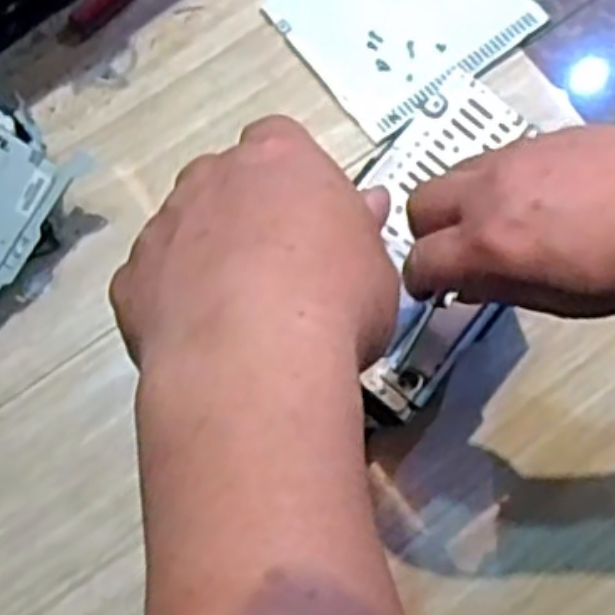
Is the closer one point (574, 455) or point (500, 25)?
point (574, 455)

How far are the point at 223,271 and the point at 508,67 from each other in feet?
1.910

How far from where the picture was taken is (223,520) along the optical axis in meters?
0.201

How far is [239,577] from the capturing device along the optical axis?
7.68 inches

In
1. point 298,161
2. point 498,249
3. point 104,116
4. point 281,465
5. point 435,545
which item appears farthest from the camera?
point 104,116

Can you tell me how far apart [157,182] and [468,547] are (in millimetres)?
362

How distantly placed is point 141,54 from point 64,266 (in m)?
0.190

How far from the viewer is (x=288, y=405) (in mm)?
216

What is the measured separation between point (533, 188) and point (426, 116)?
0.181 m

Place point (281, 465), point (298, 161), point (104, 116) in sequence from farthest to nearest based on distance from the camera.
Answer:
point (104, 116) > point (298, 161) > point (281, 465)

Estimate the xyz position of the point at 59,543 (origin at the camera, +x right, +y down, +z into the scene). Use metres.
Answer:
(-0.181, 0.172, 0.669)

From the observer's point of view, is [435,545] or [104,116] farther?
[104,116]

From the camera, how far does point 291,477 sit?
0.678 ft

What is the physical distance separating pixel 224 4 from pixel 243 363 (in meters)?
0.623

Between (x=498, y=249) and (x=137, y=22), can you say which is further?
(x=137, y=22)

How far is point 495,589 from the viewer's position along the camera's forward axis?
2.172 ft

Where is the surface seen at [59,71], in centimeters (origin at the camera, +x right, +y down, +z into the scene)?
(-20.5, -19.5, 77.0)

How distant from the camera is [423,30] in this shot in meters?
0.771

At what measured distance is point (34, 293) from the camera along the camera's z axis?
0.715 meters

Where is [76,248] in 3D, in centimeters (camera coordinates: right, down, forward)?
(-18.1, -4.6, 72.5)

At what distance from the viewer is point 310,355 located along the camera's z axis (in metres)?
0.223

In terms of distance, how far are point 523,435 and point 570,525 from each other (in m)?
0.071

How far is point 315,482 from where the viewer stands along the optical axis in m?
0.208
